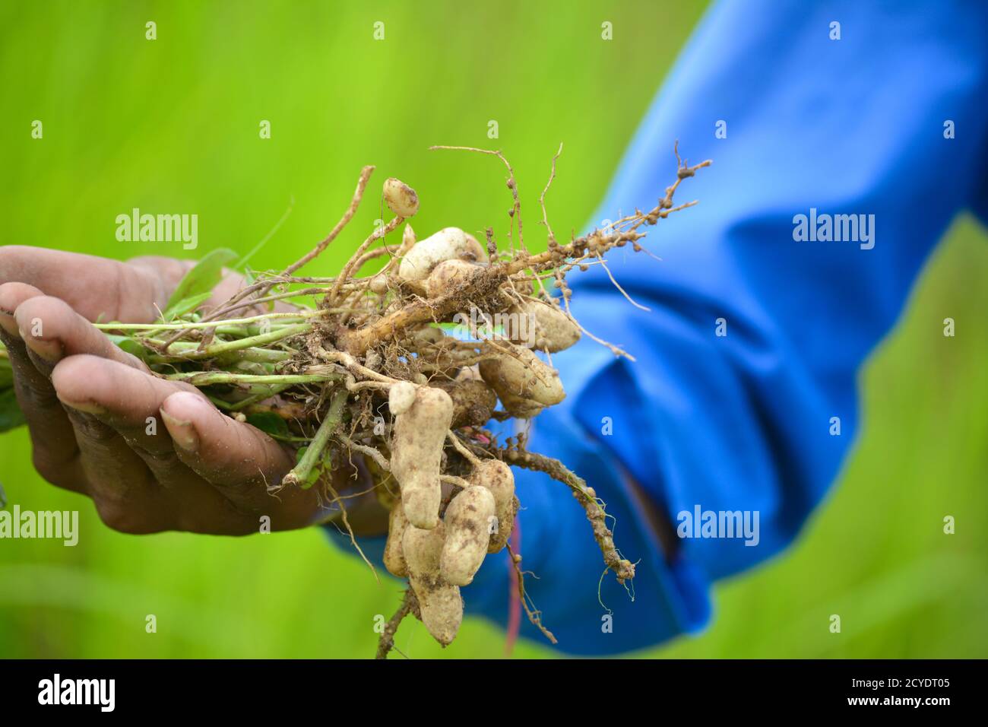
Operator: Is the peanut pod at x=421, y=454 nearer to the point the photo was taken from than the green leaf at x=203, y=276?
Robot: yes
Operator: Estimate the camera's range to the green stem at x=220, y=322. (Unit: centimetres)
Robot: 37 centimetres
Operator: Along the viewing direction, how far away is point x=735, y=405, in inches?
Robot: 20 inches
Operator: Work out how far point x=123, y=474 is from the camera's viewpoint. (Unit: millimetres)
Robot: 370 millimetres
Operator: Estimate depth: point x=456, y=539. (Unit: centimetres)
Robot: 33 centimetres
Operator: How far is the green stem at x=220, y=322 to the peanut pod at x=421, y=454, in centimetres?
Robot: 8 centimetres
